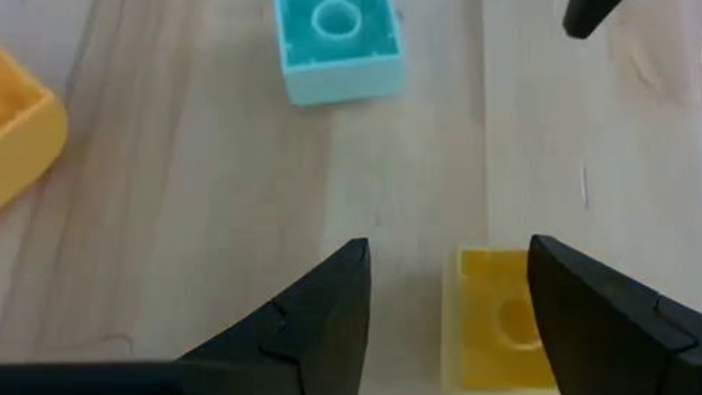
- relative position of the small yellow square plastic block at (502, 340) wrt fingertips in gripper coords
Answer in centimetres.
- right by 1.0 cm; down by 1.5 cm; back by 0.7 cm
